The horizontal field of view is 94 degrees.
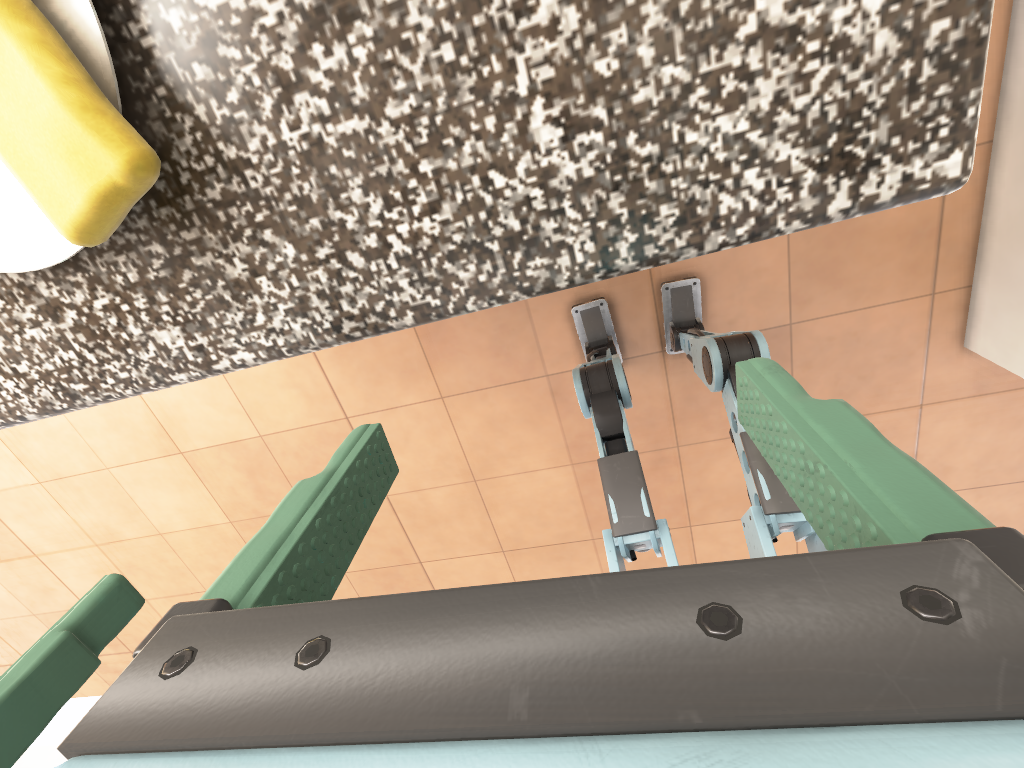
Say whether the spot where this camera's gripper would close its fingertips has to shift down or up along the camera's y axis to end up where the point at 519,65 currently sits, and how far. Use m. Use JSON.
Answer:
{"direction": "up", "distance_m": 0.185}

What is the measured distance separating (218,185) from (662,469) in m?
1.384

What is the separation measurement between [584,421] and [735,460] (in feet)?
1.536

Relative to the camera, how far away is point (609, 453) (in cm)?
77.6

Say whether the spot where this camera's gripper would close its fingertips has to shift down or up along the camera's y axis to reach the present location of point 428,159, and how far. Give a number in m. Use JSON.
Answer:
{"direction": "up", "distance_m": 0.146}

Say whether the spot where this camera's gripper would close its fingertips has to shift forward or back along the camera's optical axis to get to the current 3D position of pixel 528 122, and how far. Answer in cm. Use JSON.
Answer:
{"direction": "forward", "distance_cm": 11.9}

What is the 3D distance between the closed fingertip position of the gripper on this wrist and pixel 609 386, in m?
0.672

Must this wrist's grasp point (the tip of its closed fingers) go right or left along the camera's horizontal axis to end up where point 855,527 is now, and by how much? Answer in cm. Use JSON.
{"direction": "right", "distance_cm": 4.6}

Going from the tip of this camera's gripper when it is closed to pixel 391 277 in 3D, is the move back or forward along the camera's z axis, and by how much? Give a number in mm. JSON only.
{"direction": "forward", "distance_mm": 169}

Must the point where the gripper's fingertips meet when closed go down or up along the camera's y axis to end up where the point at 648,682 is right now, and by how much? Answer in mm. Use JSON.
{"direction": "down", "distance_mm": 19}

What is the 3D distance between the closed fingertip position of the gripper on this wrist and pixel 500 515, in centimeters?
152.5

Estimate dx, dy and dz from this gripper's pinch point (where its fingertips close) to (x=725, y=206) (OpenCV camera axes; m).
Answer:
(0.113, -0.117, 0.130)

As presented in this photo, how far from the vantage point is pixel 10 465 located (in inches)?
67.92

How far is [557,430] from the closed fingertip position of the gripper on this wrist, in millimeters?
1293

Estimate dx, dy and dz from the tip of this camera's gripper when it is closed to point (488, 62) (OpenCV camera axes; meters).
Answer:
(-0.026, -0.187, 0.107)

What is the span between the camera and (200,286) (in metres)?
0.338

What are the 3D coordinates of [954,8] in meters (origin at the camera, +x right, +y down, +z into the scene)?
(0.215, -0.182, 0.231)

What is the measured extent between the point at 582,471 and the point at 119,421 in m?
1.533

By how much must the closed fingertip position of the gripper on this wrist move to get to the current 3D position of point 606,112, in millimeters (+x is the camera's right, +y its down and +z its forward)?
(40, -163, 113)

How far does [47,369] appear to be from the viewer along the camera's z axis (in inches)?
15.14
